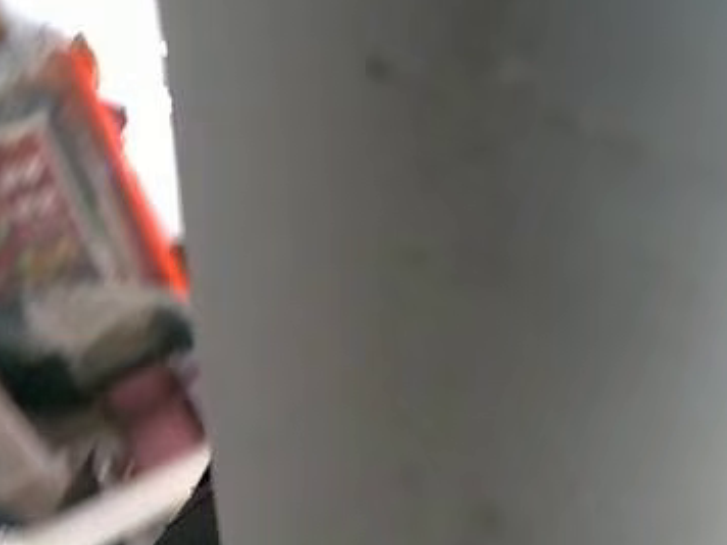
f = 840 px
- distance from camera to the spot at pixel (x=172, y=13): 4.9 centimeters
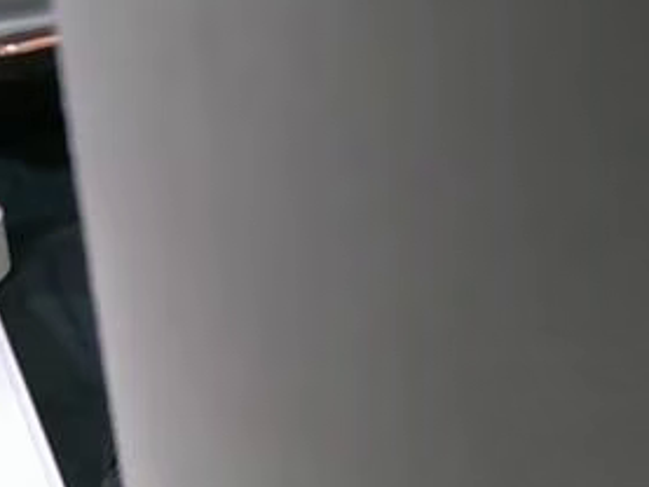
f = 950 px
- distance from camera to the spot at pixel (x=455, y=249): 4.5 centimeters
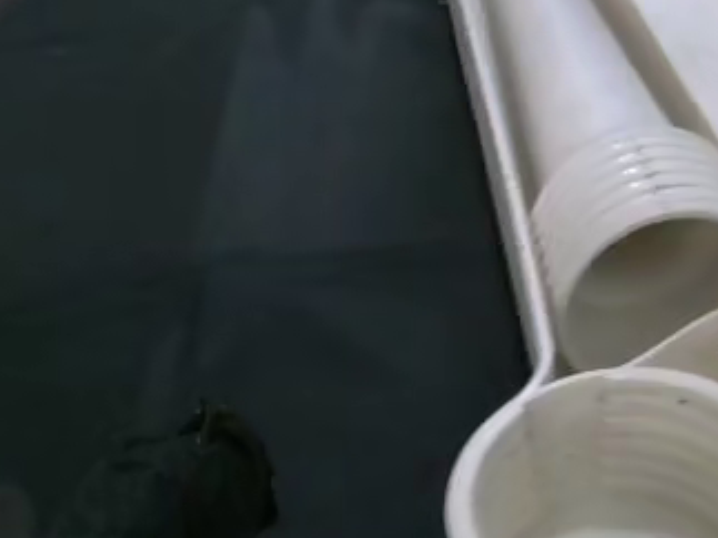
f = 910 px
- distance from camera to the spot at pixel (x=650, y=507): 17.2 centimeters
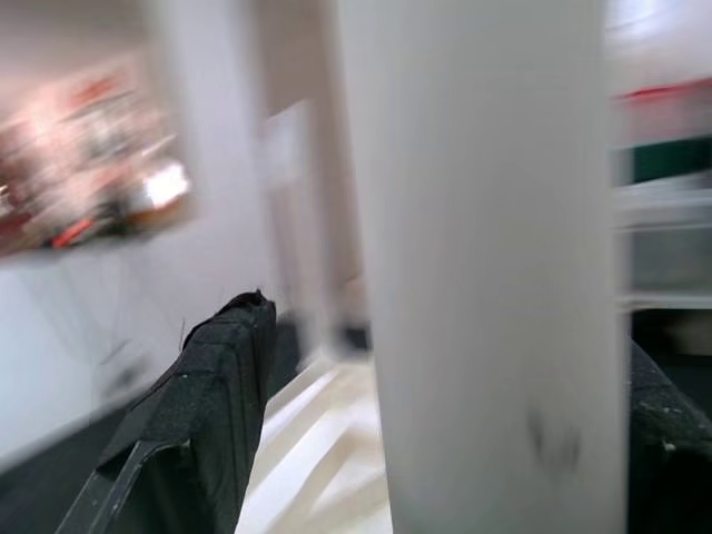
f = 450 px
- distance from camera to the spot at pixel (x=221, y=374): 6.9 centimeters
